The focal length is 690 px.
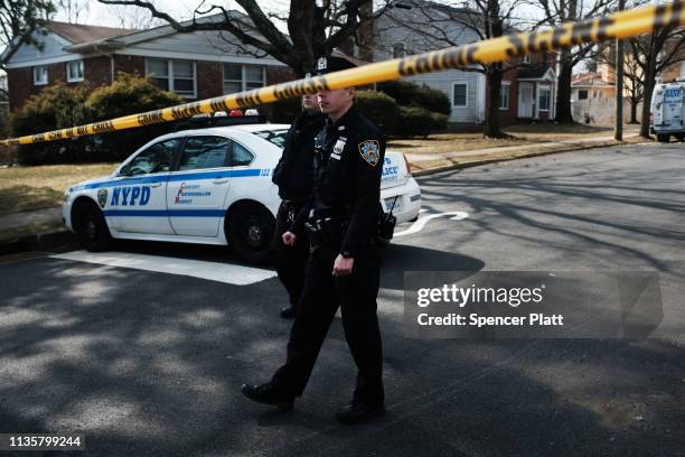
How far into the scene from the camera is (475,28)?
83.4 ft

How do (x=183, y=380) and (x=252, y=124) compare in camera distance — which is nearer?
(x=183, y=380)

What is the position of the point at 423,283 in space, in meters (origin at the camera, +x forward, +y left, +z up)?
(6.46, -0.76, -0.52)

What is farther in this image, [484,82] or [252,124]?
[484,82]

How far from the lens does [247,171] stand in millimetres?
7379

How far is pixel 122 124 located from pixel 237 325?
1.73 m

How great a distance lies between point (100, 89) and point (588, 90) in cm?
6805

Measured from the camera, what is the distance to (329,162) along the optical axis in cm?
356

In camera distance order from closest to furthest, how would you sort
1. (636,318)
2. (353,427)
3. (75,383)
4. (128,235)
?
(353,427) < (75,383) < (636,318) < (128,235)

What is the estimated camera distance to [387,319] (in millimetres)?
5418

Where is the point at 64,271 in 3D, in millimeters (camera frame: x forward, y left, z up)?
(7746, 3115, -483)

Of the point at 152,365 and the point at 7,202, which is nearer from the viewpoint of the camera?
the point at 152,365

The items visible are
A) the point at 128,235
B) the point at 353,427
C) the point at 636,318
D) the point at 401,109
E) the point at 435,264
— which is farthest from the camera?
the point at 401,109

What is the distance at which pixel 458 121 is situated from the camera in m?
41.9

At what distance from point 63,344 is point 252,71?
30315 millimetres

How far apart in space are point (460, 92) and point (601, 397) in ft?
130

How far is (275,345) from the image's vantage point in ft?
16.1

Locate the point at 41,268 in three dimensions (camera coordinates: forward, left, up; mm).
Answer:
(8008, 3479, -460)

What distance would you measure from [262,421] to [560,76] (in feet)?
146

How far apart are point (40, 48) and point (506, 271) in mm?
12527

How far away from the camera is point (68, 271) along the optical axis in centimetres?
773

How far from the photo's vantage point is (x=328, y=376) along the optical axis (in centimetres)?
432

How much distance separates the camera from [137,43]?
2930 cm
